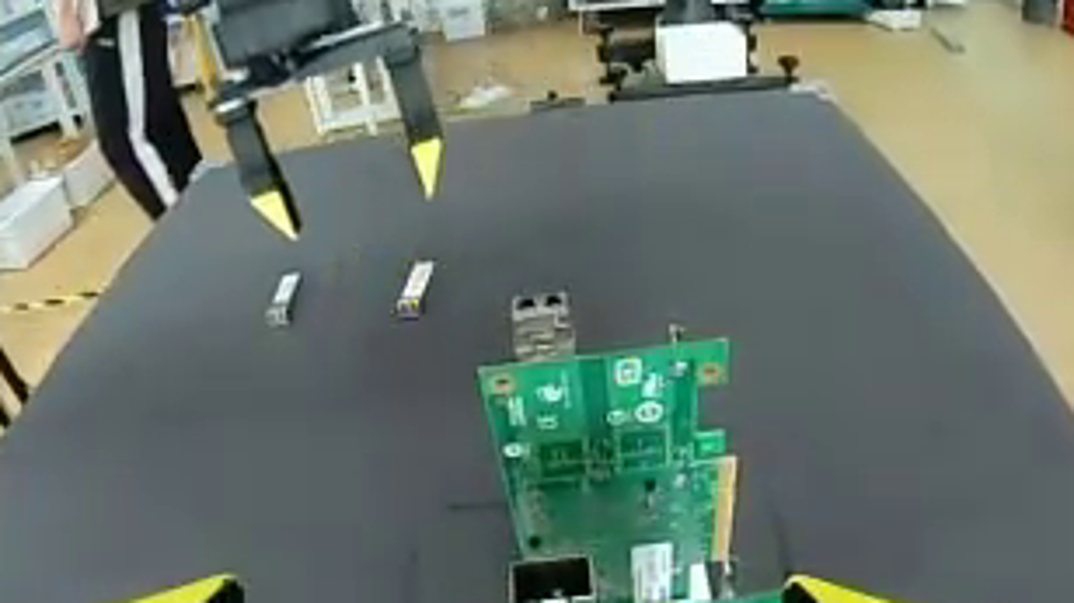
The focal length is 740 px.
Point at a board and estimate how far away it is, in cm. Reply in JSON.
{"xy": [604, 451], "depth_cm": 20.3}
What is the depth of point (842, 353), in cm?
38.4
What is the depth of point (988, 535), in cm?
27.3
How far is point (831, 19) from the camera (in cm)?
337.9
